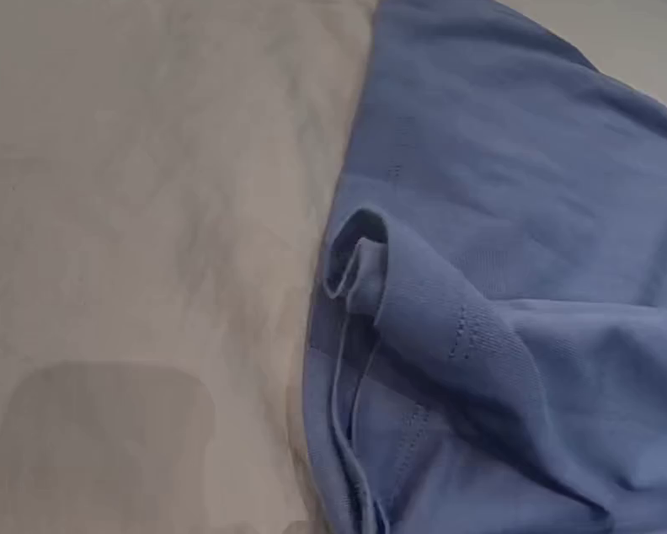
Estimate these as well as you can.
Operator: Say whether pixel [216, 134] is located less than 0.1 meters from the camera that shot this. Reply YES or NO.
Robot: NO
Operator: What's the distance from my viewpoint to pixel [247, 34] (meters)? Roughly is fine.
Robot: 0.20 meters
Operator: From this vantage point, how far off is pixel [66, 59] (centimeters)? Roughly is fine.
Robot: 17 centimeters
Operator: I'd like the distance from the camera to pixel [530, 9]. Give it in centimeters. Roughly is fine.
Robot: 34 centimeters
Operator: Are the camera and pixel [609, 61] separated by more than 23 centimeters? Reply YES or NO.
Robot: YES
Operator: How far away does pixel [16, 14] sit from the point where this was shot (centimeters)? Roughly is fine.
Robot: 17 centimeters
